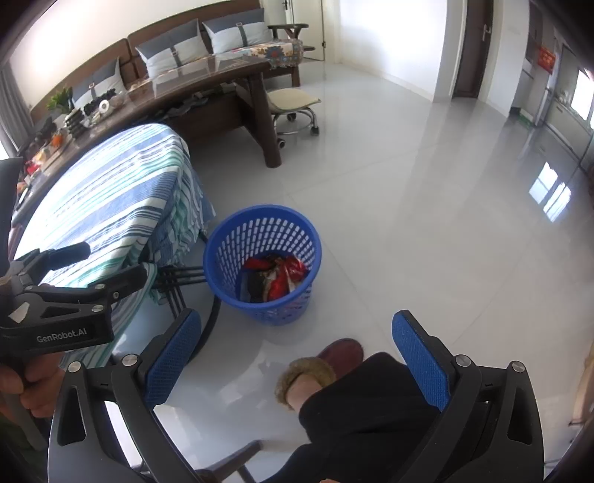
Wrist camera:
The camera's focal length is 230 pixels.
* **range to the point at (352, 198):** 32.4 in
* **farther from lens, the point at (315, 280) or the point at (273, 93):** the point at (273, 93)
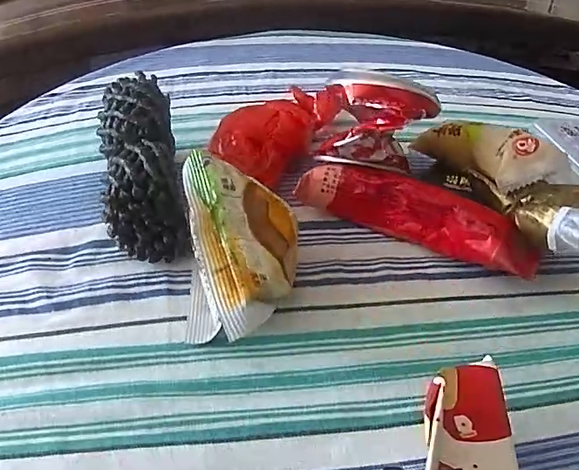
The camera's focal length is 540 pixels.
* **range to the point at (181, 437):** 7.0 in
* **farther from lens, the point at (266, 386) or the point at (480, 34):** the point at (480, 34)
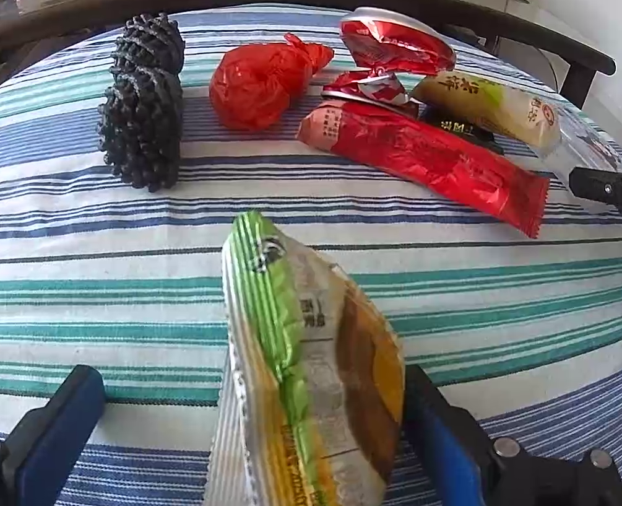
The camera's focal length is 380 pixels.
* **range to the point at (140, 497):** 3.2 in
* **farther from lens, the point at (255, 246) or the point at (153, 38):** the point at (153, 38)
